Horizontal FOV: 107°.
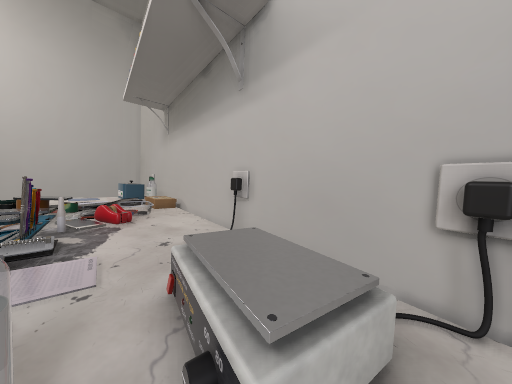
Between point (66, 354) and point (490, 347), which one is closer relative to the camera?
point (66, 354)

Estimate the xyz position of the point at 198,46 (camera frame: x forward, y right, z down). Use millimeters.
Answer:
(686, -207, -524)

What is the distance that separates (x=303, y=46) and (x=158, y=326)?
1.825 feet

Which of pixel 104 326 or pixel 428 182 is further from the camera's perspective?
pixel 428 182

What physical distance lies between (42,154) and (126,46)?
1.370 metres

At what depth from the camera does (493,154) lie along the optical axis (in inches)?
8.57

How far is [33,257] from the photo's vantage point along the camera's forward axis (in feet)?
1.163

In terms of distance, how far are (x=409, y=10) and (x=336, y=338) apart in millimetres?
426

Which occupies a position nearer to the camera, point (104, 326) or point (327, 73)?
point (104, 326)

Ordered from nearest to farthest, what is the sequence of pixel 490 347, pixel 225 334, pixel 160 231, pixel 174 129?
pixel 225 334
pixel 490 347
pixel 160 231
pixel 174 129

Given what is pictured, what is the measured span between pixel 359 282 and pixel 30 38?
2.843 metres

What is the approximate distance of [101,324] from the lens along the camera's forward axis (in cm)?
20.4

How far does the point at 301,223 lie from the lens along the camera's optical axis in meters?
0.427

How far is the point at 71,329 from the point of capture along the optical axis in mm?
196

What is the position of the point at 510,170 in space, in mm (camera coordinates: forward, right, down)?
(203, 272, -23)

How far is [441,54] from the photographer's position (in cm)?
25.1

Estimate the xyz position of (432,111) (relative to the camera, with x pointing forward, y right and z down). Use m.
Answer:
(0.258, 0.239, -0.109)

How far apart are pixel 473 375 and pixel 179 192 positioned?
1.132 m

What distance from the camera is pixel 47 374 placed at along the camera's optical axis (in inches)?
5.95

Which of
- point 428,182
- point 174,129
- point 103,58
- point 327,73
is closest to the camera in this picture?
point 428,182

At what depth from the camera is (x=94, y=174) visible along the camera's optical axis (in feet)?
6.367

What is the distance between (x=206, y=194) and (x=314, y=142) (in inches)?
21.38

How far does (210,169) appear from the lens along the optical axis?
78.2 cm
